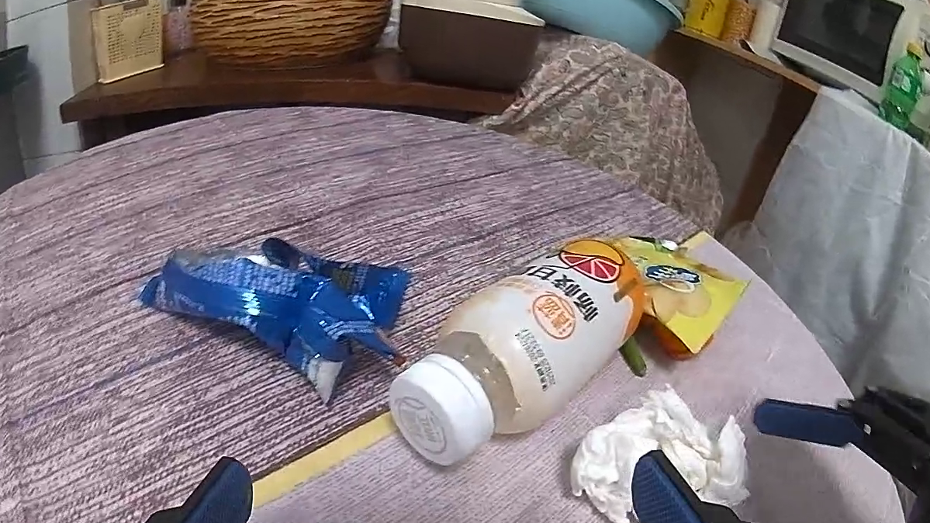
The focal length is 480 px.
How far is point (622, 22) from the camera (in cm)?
69.2
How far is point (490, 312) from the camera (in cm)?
17.9
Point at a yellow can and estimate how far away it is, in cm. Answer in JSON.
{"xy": [705, 10], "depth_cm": 81.8}
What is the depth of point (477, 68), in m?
0.655
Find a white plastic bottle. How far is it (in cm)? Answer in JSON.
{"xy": [516, 353], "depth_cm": 16.9}
